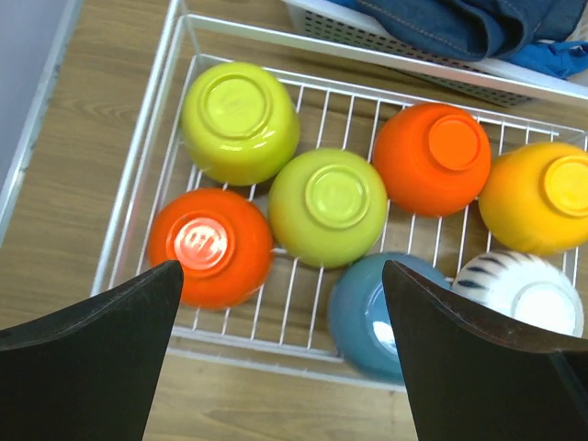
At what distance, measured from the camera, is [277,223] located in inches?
12.22

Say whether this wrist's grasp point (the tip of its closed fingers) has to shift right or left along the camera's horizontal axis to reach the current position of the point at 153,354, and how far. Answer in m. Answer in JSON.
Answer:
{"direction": "left", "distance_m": 0.042}

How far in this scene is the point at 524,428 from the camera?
0.205 ft

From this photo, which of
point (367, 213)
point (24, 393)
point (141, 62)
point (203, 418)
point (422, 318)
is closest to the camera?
point (24, 393)

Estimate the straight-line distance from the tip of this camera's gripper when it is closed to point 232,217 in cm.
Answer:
14.6

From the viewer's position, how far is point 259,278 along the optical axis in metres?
0.308

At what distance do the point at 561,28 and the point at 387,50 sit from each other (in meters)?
0.160

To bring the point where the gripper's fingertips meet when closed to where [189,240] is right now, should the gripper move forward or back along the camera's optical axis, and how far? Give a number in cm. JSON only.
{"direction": "forward", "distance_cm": 12.3}

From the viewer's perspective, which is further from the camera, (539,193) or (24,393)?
(539,193)

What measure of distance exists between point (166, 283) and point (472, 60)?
0.922 ft

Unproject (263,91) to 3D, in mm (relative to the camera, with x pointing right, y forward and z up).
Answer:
(-28, 299, 111)

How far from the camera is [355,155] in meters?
0.311

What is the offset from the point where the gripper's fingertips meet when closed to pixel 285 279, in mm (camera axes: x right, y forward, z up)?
(-5, 227, -38)

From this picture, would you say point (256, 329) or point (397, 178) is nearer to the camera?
point (397, 178)

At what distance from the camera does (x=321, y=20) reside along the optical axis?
0.339 m

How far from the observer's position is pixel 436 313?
0.094 m

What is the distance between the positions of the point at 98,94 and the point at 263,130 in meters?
0.218

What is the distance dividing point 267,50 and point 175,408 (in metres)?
0.393

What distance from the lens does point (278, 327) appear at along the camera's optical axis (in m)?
0.369

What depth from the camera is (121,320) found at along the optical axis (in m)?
0.101

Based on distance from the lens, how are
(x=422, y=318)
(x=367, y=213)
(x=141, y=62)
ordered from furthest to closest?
(x=141, y=62) > (x=367, y=213) > (x=422, y=318)

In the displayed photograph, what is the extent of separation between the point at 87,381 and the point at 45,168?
0.373m

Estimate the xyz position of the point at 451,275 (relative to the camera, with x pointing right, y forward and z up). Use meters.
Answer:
(0.169, 0.389, -0.055)

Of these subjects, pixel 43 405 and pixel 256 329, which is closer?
pixel 43 405

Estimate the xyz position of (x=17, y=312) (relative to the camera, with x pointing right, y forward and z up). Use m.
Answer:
(-0.277, 0.354, -0.088)

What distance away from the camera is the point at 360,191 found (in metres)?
0.287

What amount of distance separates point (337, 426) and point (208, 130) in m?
0.312
